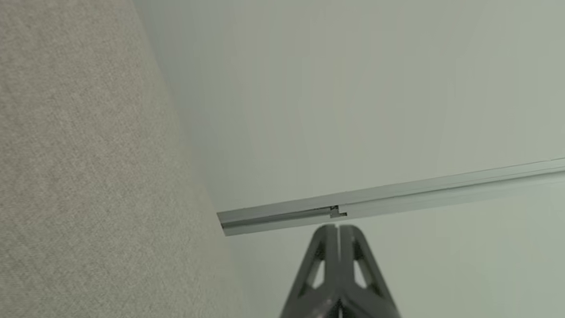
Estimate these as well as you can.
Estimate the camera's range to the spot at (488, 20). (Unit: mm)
585
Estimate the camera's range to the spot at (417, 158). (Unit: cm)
69.8
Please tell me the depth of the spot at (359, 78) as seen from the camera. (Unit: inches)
25.7
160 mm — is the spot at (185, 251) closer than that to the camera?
No
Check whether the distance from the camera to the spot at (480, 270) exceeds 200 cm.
No
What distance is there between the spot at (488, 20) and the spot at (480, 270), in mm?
516
